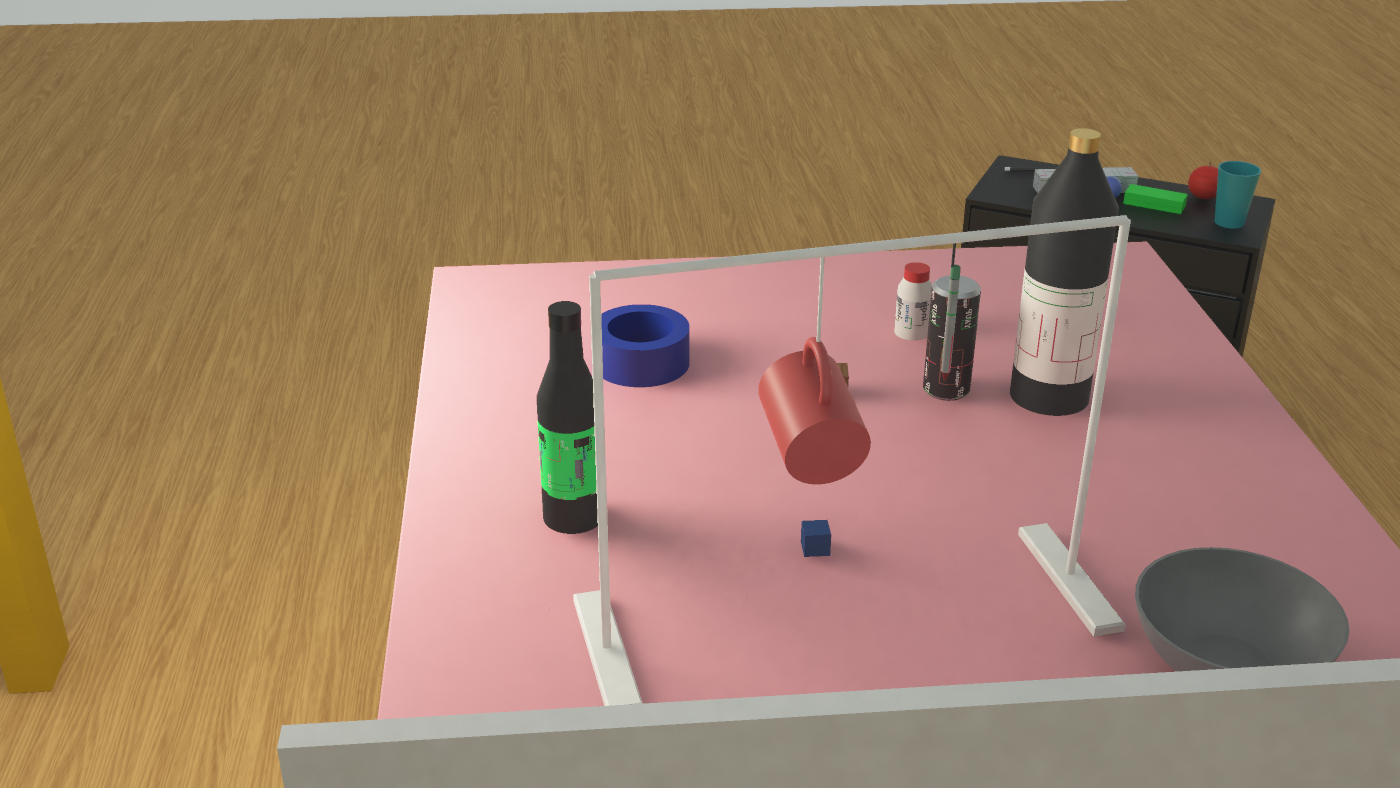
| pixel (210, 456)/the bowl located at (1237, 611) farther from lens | Pixel (210, 456) |
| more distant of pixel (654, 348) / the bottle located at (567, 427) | Pixel (654, 348) |
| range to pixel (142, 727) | 243 centimetres |
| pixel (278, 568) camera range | 279 centimetres |
